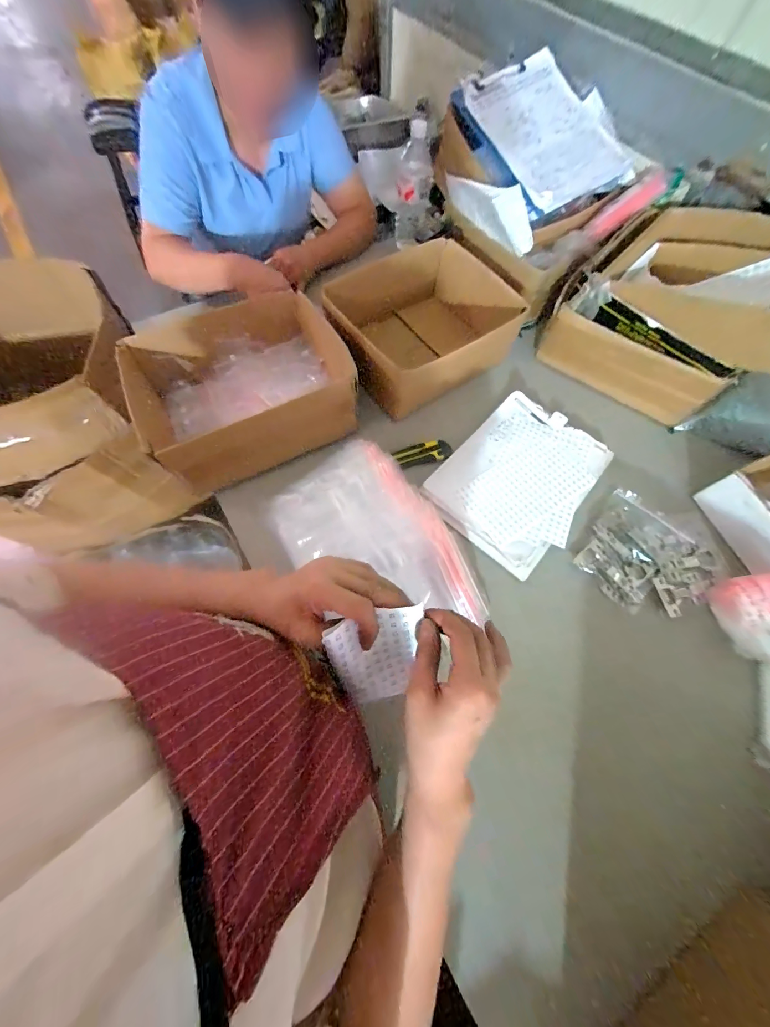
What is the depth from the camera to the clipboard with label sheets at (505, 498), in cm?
63.5
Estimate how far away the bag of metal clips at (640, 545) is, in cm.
57.4
